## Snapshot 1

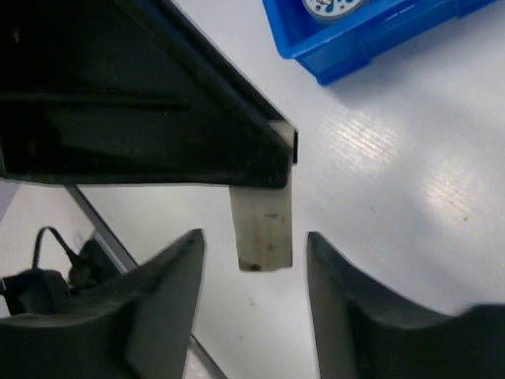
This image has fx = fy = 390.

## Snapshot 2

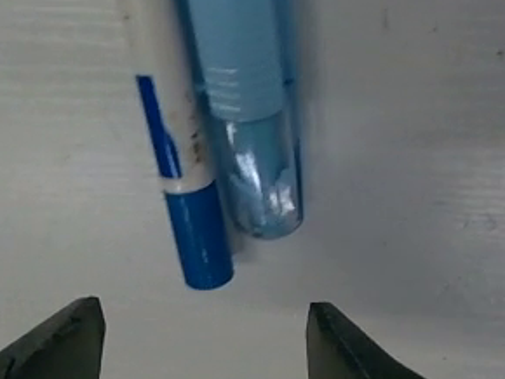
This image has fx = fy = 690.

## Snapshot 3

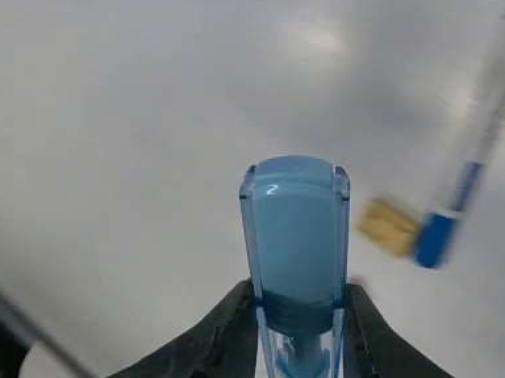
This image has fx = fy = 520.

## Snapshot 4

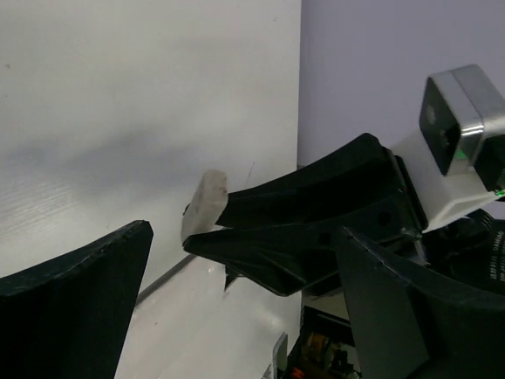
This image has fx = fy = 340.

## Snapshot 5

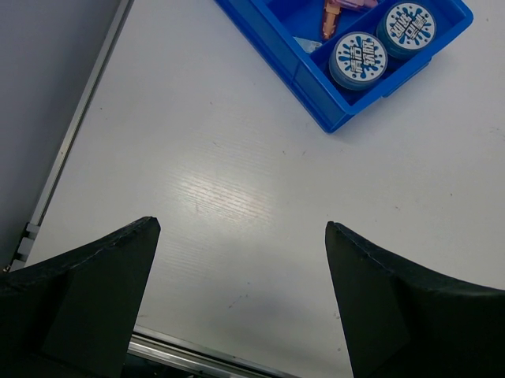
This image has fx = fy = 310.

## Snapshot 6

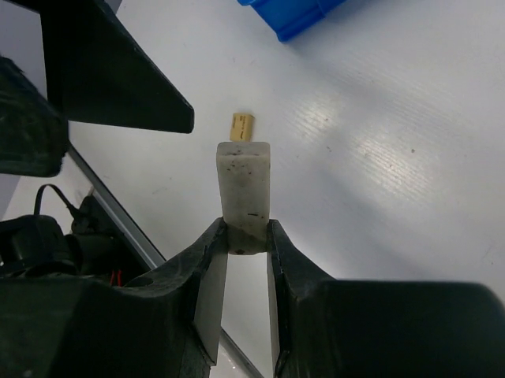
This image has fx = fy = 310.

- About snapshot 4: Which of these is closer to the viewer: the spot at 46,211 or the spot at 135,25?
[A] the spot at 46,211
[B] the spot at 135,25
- A
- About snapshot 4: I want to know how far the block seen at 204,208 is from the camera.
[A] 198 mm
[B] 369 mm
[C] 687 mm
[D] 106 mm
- A
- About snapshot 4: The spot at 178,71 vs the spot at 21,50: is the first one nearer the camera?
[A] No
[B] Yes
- A
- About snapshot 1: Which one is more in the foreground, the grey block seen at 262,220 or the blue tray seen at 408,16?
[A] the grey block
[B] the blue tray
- A
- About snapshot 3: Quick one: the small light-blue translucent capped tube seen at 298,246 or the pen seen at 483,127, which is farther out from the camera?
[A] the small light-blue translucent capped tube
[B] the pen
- B
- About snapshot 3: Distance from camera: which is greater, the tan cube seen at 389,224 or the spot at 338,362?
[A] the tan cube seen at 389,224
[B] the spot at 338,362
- A
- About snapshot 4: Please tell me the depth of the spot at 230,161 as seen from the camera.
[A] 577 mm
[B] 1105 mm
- A
